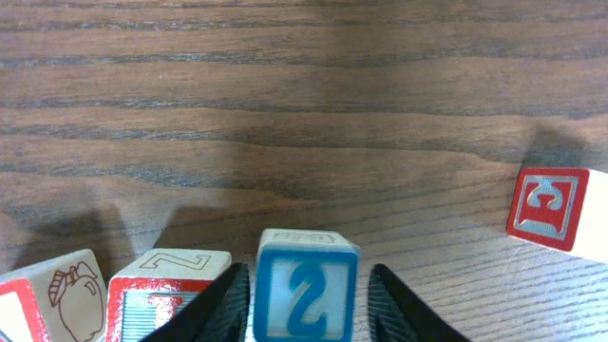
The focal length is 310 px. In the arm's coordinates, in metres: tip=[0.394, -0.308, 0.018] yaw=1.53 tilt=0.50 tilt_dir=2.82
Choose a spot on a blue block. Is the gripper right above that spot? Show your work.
Blue block: pixel (307, 259)
Spot straight below the gripper: (303, 280)
Error right in the image ≈ 0.000 m
Error up in the image ≈ 0.009 m
Image right, in the arm's axes = (cos(yaw), sin(yaw)) = (cos(1.53), sin(1.53)) = (0.041, 0.999)
Image up, in the arm's axes = (-sin(yaw), cos(yaw)) = (-0.999, 0.041)
Move = error right * image right + error up * image up = 0.000 * (0.041, 0.999) + 0.009 * (-0.999, 0.041) = (-0.009, 0.000) m
Goal = tip + move = (0.394, -0.308) + (-0.009, 0.000) = (0.385, -0.308) m
Distance to move = sqrt((-0.009)^2 + 0.000^2) = 0.009 m
Lined up (within 0.02 m)? 0.009 < 0.02, so yes
